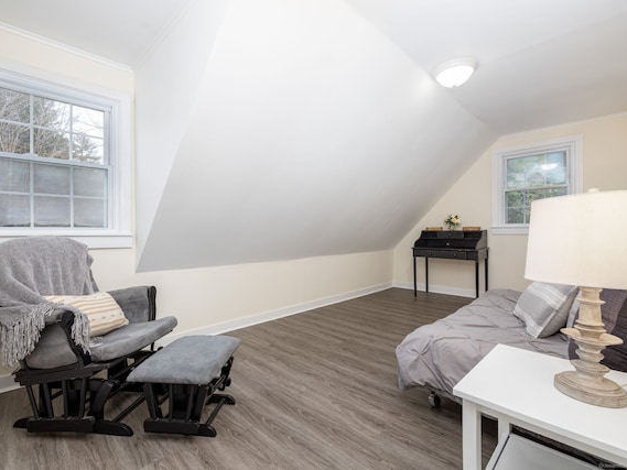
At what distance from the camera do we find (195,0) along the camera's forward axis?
1773 mm

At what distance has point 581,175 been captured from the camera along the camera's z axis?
13.2 feet

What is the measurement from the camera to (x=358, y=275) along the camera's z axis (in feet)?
16.4

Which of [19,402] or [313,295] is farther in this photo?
[313,295]

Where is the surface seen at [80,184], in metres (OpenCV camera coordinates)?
(-1.90, -0.41, 2.35)

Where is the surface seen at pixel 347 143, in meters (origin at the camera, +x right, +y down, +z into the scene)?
(0.32, -0.88, 2.88)

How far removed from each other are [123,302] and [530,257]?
7.76 ft

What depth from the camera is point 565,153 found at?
13.6ft

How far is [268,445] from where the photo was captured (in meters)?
1.50

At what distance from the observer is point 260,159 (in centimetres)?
247

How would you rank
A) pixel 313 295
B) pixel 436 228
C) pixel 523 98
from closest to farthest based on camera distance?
1. pixel 523 98
2. pixel 313 295
3. pixel 436 228

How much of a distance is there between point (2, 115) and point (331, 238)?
3299 millimetres

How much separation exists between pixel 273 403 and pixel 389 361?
1071 millimetres

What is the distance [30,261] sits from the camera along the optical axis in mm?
1712

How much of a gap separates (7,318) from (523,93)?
4.47m

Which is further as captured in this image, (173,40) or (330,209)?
(330,209)

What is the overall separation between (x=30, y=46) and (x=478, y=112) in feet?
14.0

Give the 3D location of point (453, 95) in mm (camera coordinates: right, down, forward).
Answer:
(1435, -1439, 3108)

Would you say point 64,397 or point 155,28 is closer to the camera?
point 64,397

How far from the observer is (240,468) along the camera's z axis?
1348 millimetres

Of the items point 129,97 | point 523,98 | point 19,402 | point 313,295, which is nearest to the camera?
point 19,402

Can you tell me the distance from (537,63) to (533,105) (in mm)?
1036

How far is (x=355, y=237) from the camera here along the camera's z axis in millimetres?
4437
